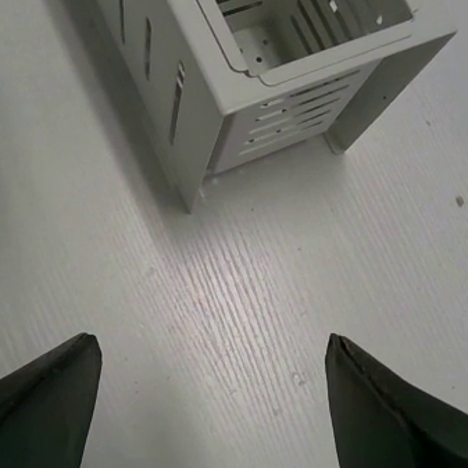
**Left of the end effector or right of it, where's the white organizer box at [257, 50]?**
right

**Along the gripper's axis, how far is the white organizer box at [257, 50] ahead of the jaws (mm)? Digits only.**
226

